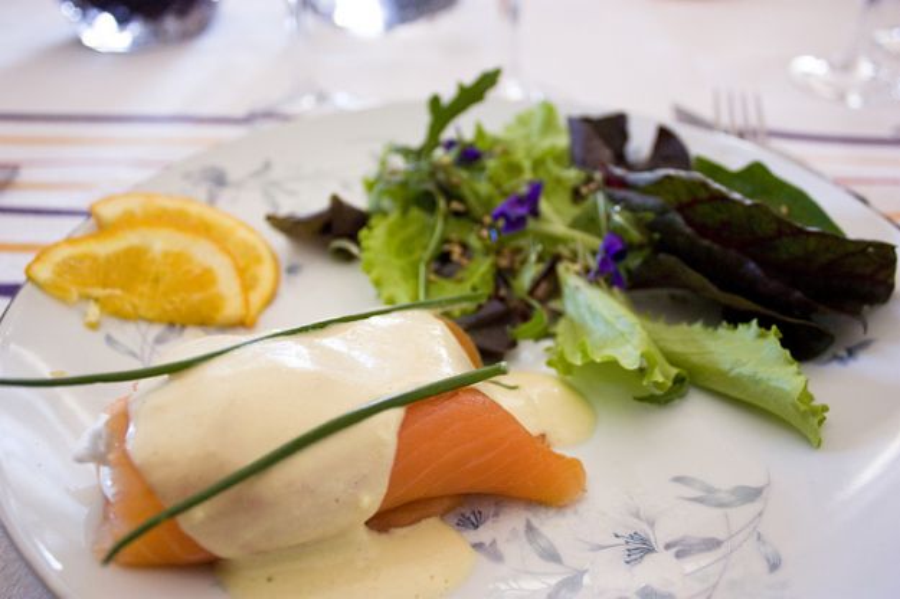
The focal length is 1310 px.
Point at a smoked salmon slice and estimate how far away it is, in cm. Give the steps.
Pixel: (415, 483)
Opposite edges: (104, 513), (575, 461)
Apparent size = sqrt((575 - 104)^2 + (513 - 461)^2) = 474 px
Actual size ≈ 11.1 cm
Depth = focal length * actual size / apparent size = 1310 * 11.1 / 474 = 30.7 cm
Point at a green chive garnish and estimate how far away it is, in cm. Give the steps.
Pixel: (308, 441)
Opposite edges: (104, 559), (504, 363)
Apparent size = sqrt((504 - 104)^2 + (559 - 363)^2) = 445 px
Actual size ≈ 9.6 cm
Depth = focal length * actual size / apparent size = 1310 * 9.6 / 445 = 28.3 cm
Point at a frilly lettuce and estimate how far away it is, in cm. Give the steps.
Pixel: (743, 369)
Opposite edges: (644, 320), (824, 413)
Apparent size = sqrt((824 - 644)^2 + (413 - 320)^2) = 203 px
Actual size ≈ 5.2 cm
Depth = focal length * actual size / apparent size = 1310 * 5.2 / 203 = 33.6 cm
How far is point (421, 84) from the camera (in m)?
0.519
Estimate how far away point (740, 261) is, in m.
0.359
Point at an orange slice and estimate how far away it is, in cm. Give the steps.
Pixel: (144, 275)
Opposite edges: (32, 261), (242, 290)
Apparent size = sqrt((242 - 32)^2 + (290 - 261)^2) = 212 px
Actual size ≈ 5.9 cm
Depth = focal length * actual size / apparent size = 1310 * 5.9 / 212 = 36.5 cm
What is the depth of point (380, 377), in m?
0.310
